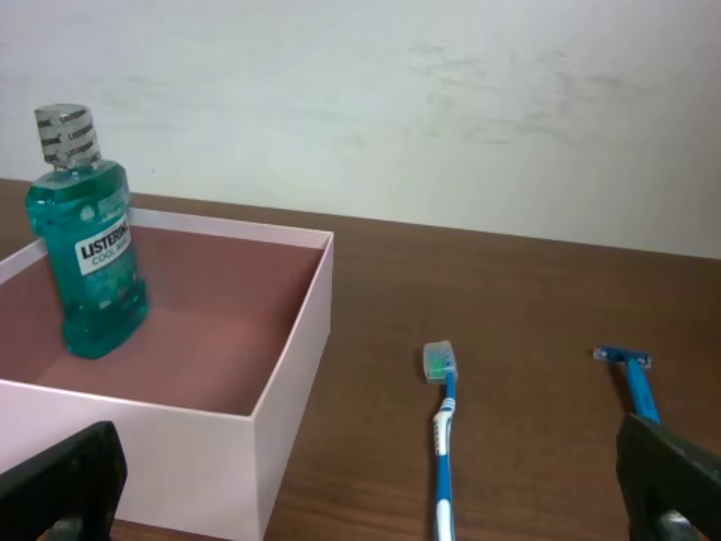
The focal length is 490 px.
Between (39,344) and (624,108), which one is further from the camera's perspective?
(624,108)

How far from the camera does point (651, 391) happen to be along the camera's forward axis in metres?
0.378

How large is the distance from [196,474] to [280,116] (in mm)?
460

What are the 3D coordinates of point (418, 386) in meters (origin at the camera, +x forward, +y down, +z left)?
(0.362, 0.086, -0.043)

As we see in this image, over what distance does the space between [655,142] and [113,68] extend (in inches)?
25.23

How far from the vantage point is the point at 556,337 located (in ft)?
1.413

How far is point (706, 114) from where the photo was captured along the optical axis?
1.734ft

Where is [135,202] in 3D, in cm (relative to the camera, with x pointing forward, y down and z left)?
(63.1, -8.9, 29.3)

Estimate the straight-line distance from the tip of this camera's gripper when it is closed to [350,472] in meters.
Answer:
0.215

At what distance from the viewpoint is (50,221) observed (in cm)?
30.2

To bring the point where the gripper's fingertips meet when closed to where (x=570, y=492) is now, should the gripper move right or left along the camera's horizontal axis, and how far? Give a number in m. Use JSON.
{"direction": "right", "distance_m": 0.127}

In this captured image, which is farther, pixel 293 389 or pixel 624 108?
pixel 624 108

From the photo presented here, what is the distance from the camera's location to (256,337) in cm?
39.8

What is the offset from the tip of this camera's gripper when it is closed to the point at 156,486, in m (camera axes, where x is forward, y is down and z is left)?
(0.136, 0.068, 0.096)

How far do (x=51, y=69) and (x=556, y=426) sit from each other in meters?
0.675

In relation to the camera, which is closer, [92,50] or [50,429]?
[50,429]

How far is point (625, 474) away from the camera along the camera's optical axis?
3.44 inches

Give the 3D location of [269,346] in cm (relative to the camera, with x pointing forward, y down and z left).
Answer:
(39.0, 6.1, 7.3)

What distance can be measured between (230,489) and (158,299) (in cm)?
23.7

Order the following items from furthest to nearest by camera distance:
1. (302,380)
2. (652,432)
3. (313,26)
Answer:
1. (313,26)
2. (302,380)
3. (652,432)

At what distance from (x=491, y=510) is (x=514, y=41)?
1.505 feet

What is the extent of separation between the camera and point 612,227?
0.604 metres

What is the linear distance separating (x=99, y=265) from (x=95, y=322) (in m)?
0.046

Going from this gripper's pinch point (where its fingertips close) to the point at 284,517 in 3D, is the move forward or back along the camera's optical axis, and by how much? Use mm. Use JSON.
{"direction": "forward", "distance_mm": 168}

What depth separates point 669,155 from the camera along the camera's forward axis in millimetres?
555

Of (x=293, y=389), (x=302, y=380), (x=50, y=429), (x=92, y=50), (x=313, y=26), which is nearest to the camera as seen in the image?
(x=50, y=429)

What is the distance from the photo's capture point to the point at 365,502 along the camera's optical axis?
0.275 m
